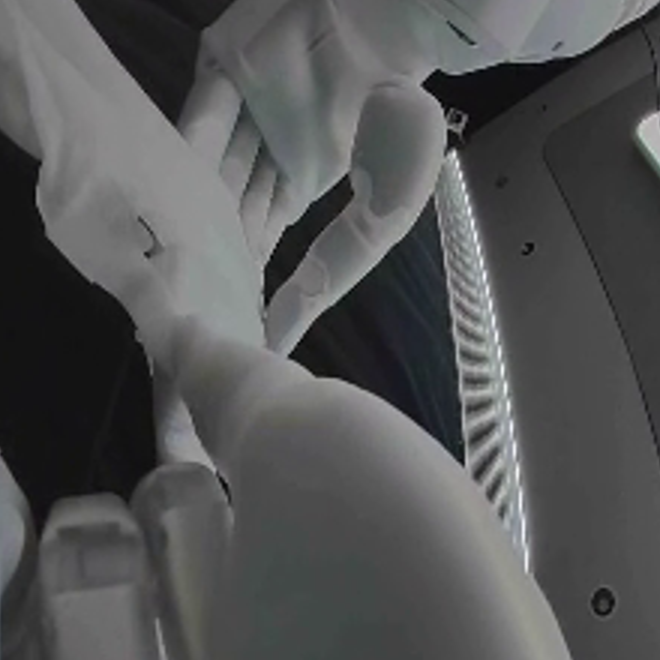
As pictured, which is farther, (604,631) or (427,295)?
(427,295)

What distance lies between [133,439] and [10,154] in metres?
0.431

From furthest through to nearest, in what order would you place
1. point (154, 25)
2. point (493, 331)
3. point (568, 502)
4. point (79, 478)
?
point (493, 331)
point (568, 502)
point (154, 25)
point (79, 478)

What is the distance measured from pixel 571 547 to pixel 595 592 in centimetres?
16.1

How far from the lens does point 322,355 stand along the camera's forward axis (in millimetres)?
1083

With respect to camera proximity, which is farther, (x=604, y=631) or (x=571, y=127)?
(x=571, y=127)

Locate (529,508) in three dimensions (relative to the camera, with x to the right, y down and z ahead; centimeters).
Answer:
(78.3, 50.5, 139.8)

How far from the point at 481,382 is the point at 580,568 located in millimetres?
807

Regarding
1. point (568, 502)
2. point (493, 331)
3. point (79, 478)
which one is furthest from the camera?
point (493, 331)

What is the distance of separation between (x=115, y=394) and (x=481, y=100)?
2.679 m

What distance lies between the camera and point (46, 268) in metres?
0.512

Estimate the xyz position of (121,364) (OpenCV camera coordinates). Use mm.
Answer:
(-319, 32, 571)

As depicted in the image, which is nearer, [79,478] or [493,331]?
[79,478]

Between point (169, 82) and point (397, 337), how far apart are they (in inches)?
39.87

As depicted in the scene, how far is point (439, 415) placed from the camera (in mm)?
1617

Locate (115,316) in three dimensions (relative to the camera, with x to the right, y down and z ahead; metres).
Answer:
(-0.335, -0.030, 0.586)

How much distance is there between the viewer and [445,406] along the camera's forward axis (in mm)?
1695

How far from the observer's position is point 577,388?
146.9 cm

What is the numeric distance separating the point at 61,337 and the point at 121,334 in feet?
0.330

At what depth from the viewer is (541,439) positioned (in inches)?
58.78

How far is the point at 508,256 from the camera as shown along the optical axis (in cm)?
202.7

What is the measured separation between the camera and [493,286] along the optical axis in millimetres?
2025

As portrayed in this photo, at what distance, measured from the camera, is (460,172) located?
260.5cm
